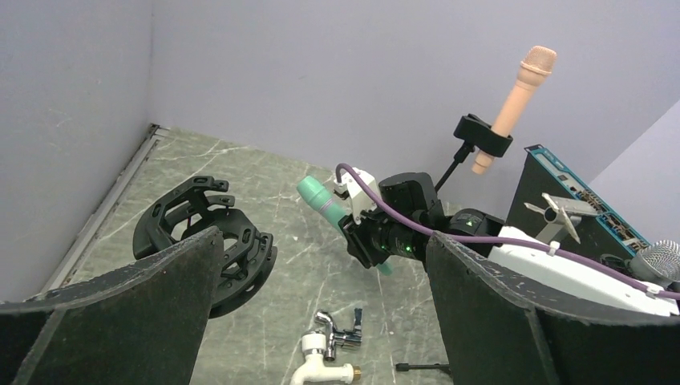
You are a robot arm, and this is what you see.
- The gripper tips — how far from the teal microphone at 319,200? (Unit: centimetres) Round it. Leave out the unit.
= 44
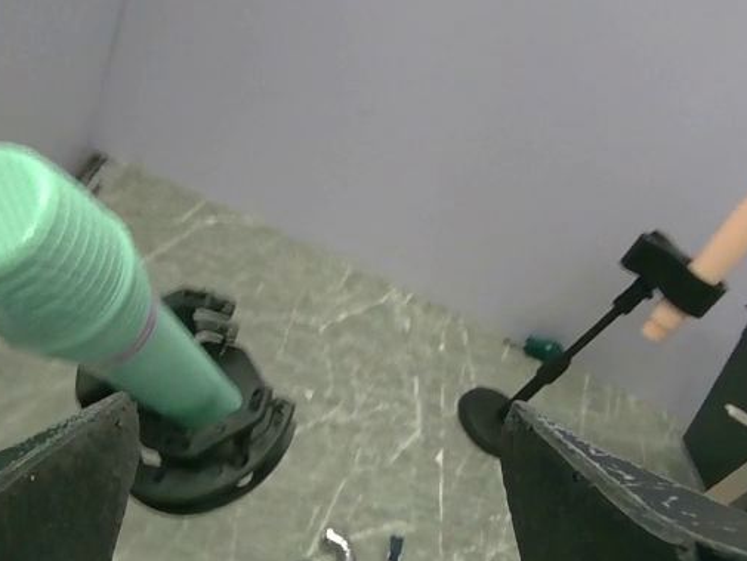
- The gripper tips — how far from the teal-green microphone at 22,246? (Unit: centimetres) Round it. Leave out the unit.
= 8
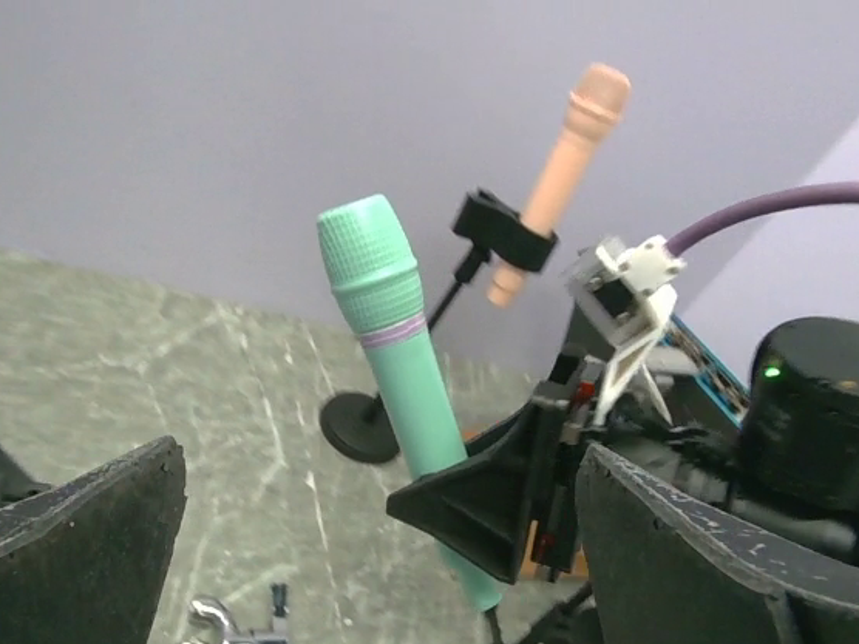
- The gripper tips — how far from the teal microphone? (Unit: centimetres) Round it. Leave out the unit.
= 18
